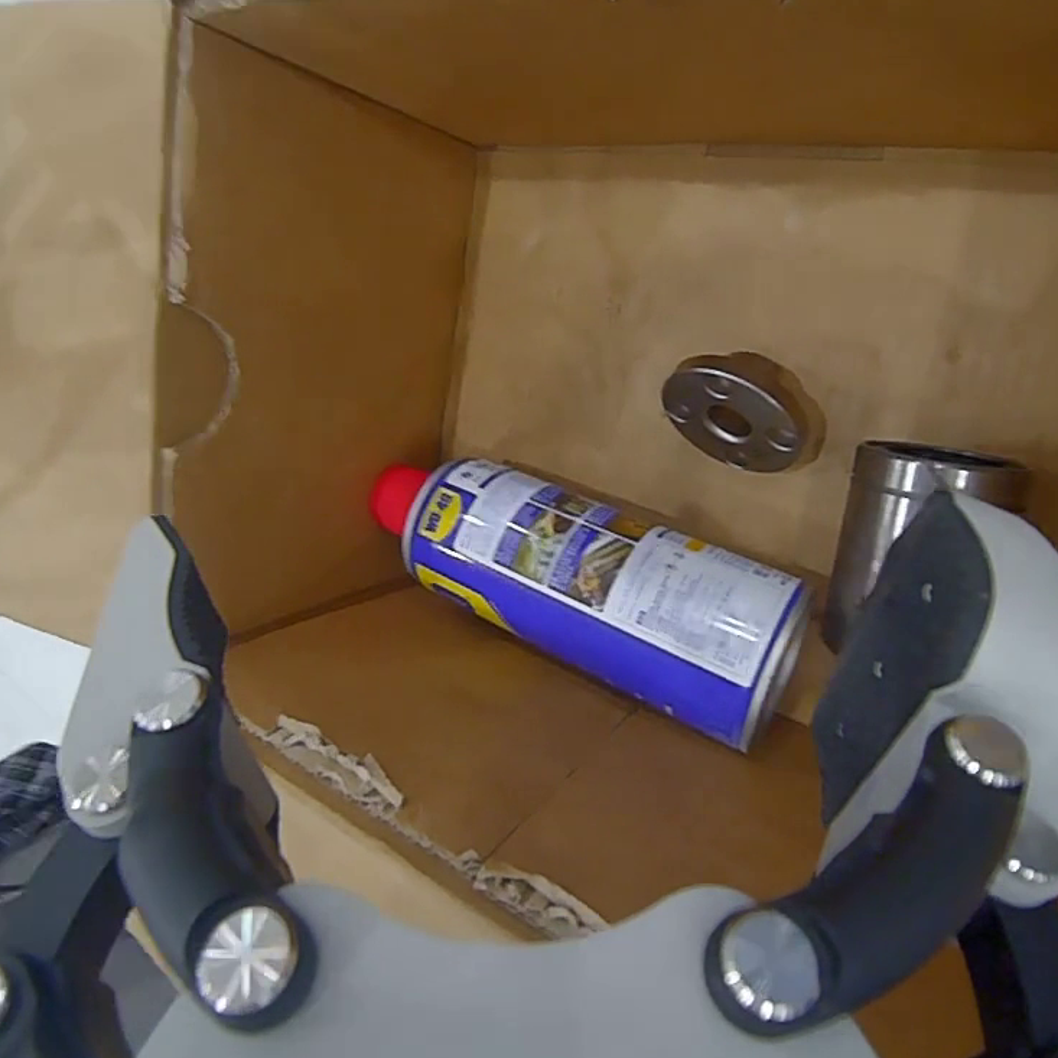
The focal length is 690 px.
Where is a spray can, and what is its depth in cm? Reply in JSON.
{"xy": [606, 601], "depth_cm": 25.0}
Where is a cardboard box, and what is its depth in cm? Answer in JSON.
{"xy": [940, 38], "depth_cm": 14.6}
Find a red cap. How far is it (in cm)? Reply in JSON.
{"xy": [394, 492], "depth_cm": 32.9}
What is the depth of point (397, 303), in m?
0.314
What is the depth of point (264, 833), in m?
0.082
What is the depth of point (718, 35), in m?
0.166
